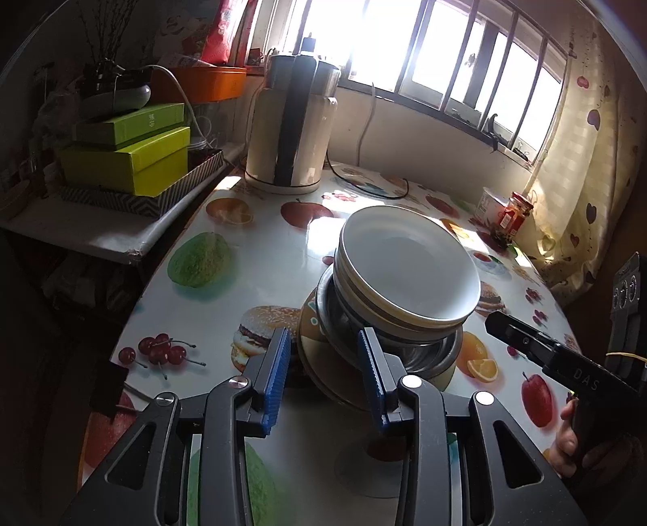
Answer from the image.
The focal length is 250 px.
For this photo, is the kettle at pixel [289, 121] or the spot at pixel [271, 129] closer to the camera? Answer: kettle at pixel [289, 121]
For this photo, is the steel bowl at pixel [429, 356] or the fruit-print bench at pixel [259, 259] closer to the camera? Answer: steel bowl
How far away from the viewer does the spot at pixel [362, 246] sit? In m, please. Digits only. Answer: 0.179
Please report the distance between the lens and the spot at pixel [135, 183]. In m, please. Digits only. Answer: 0.267
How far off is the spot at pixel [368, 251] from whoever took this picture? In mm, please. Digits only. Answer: 181
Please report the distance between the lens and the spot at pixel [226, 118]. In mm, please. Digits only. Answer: 517
